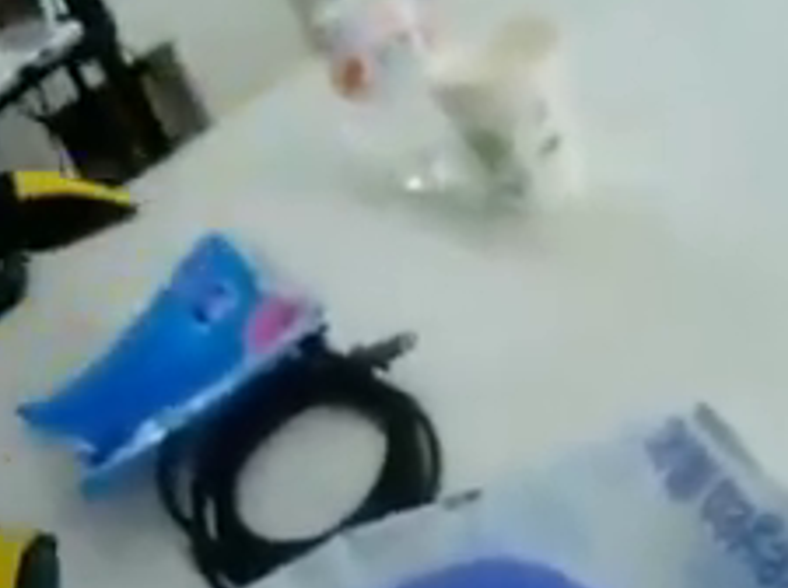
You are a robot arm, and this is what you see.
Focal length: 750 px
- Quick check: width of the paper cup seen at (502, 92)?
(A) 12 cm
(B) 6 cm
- (B)
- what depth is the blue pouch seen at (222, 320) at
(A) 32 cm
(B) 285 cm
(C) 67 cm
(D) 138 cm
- (A)
